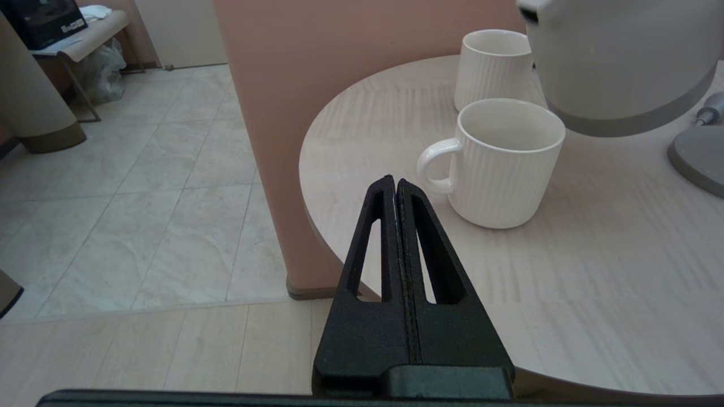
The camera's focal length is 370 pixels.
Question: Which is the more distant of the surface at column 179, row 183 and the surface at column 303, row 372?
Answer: surface at column 179, row 183

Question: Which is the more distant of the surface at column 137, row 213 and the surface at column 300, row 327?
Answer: surface at column 137, row 213

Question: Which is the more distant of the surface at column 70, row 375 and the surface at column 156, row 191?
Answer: surface at column 156, row 191

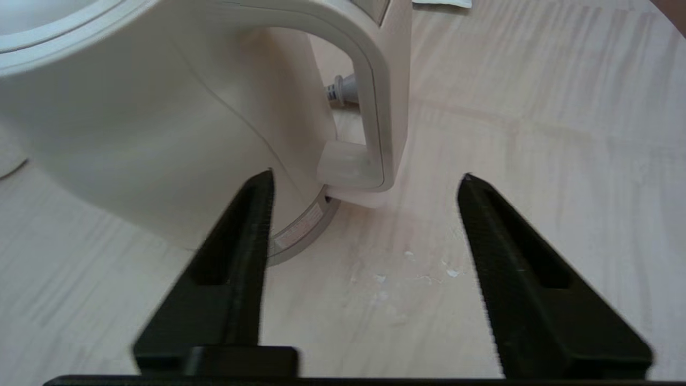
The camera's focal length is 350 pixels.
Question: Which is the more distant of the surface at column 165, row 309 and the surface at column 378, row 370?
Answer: surface at column 378, row 370

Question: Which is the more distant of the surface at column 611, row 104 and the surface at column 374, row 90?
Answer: surface at column 611, row 104

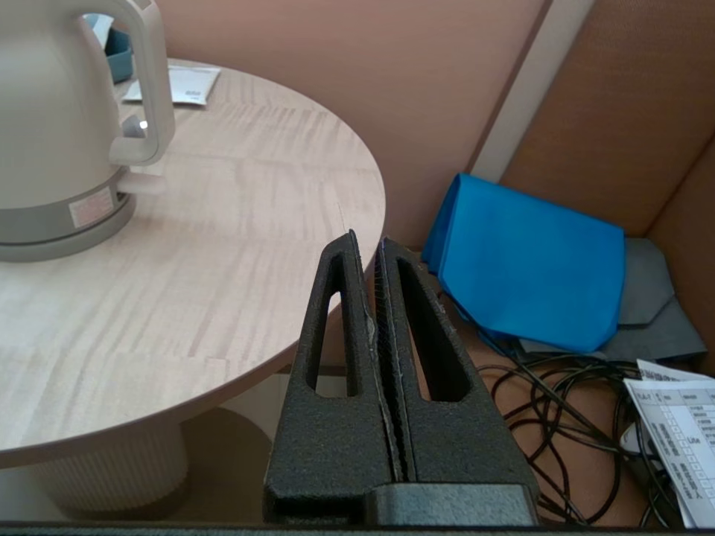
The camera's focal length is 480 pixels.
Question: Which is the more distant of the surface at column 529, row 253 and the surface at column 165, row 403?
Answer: surface at column 529, row 253

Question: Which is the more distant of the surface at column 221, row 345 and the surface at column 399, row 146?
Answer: surface at column 399, row 146

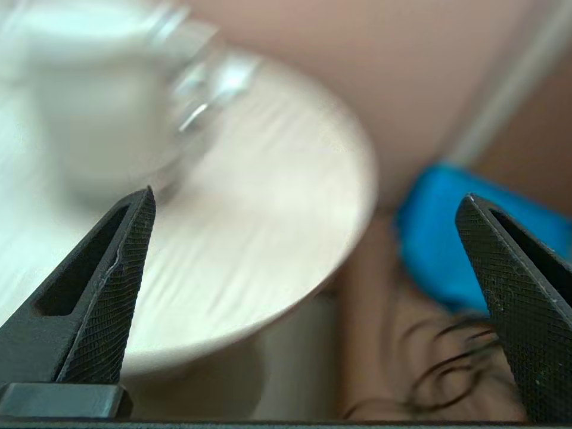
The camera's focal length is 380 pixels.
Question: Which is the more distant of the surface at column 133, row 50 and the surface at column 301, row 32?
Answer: surface at column 301, row 32

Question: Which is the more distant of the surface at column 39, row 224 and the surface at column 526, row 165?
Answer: surface at column 526, row 165

